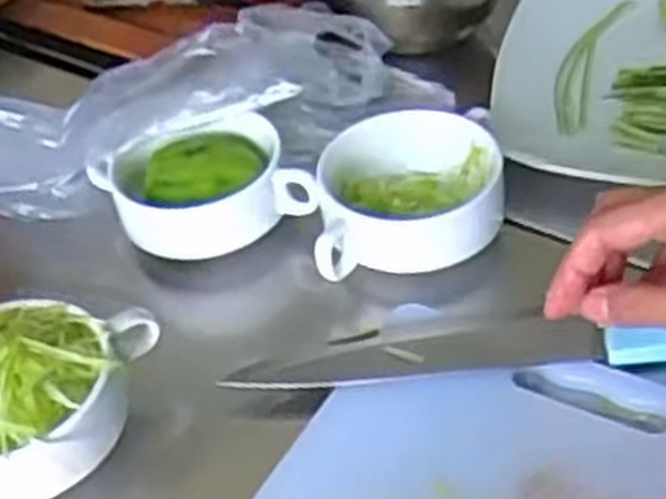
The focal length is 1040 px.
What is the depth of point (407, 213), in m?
0.567
